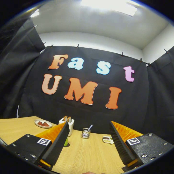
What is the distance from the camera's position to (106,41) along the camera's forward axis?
180.3 centimetres

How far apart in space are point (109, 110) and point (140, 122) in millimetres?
481

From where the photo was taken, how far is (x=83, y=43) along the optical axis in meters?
1.71

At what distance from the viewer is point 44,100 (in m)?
0.91

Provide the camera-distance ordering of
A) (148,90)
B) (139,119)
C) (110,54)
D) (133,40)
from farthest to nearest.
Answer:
(133,40) > (110,54) > (148,90) > (139,119)

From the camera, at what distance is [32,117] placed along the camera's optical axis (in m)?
0.72

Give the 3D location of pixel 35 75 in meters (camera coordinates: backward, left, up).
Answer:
(-1.049, 0.807, 0.206)

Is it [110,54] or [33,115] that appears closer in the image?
[33,115]

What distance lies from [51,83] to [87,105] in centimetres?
55.2

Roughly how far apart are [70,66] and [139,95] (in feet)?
3.39

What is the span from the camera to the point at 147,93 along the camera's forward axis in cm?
85.5

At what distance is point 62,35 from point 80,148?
279.6cm

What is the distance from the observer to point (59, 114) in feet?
2.72

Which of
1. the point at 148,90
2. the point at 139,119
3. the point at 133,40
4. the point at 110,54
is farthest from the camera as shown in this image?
the point at 133,40

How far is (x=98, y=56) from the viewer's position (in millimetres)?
1097

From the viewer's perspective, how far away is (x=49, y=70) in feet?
3.48

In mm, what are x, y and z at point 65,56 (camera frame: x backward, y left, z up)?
(-1135, 346, 550)

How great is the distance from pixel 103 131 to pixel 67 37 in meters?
2.53

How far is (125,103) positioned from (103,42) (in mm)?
1828

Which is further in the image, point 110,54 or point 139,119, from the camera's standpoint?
point 110,54

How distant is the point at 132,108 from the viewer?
0.80 m

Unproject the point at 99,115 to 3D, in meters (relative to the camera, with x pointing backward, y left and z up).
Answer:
(-0.804, -0.131, -0.353)

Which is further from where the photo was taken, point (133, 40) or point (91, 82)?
point (133, 40)
